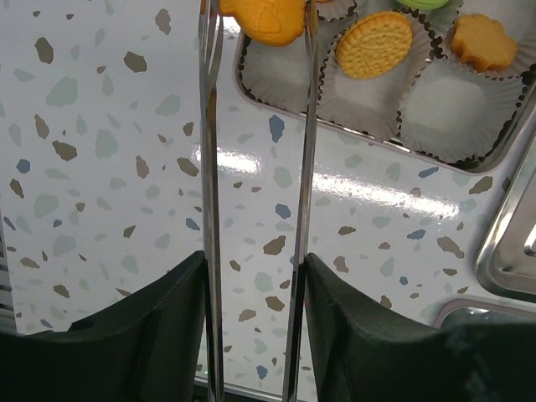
### The orange cookie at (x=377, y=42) lands on which side, left or right, if the image is flipped top-to-bottom?
right

### Turned upside down, would this picture show the orange cookie on the gripper's right?
no

